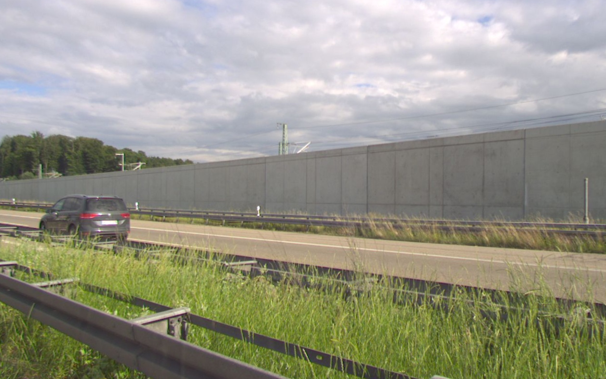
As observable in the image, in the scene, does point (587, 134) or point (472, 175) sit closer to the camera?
point (587, 134)

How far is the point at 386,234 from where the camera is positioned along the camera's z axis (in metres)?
22.0

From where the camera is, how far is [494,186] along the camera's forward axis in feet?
80.4

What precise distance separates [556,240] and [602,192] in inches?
251

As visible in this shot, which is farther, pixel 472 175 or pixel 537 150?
pixel 472 175

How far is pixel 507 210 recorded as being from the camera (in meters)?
24.0

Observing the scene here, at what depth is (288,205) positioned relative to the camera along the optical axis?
3572 centimetres

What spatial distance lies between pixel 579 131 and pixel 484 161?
4.79 metres

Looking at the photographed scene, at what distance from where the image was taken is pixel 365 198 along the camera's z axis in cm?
3050

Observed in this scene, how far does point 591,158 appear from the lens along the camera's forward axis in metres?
21.2

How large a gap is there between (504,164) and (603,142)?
463cm

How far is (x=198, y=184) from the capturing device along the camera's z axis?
1741 inches

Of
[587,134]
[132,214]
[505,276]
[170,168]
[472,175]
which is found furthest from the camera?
[170,168]

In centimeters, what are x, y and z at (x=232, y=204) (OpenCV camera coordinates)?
(-580, 122, 4062)

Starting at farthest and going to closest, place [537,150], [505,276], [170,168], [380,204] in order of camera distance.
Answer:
[170,168], [380,204], [537,150], [505,276]

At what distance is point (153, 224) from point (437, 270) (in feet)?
27.5

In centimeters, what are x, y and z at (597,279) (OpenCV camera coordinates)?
(602, 179, 943)

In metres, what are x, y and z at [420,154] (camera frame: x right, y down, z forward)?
(6.91, -2.02, 27.71)

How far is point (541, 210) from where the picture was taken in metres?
22.7

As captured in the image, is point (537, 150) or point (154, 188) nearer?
point (537, 150)

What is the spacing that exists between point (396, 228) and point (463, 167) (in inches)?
256

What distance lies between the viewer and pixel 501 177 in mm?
24249

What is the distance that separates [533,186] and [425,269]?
1508 cm
